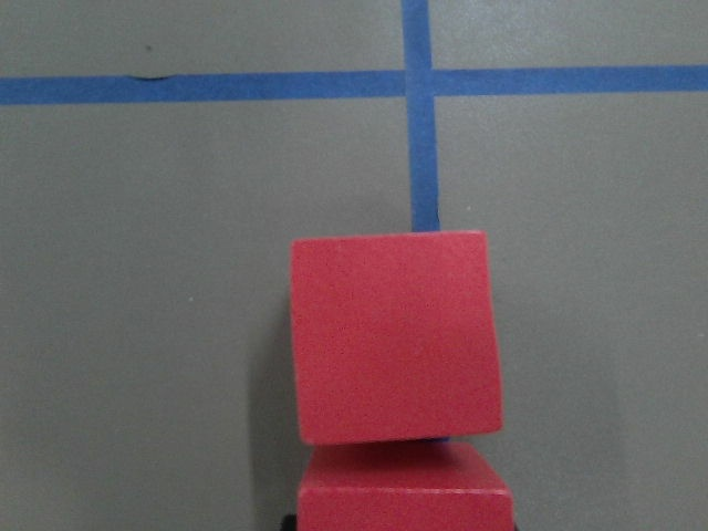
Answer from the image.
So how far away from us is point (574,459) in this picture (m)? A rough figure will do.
0.17 m
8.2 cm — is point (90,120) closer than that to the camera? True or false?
false
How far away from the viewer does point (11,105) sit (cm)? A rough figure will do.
18 cm
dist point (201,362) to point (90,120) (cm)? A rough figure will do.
9 cm
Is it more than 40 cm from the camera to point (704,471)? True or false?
false
